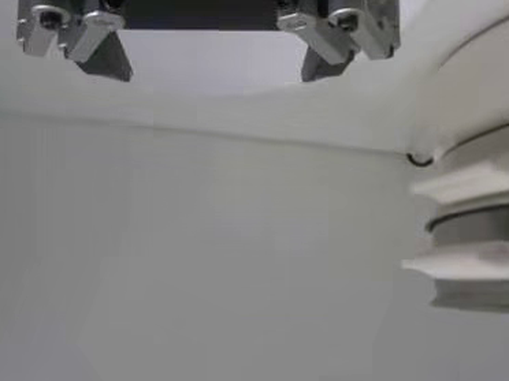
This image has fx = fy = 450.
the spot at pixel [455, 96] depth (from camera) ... 371 millimeters
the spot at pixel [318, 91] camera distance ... 482 millimeters
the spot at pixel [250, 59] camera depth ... 392 millimeters
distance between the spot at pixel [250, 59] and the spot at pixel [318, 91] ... 115 millimeters
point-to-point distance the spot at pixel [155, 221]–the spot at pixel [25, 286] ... 168 millimeters
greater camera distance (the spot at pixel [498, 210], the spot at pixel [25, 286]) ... The spot at pixel [25, 286]
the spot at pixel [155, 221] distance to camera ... 571 millimeters
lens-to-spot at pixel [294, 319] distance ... 601 millimeters
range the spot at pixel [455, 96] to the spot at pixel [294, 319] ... 355 millimeters
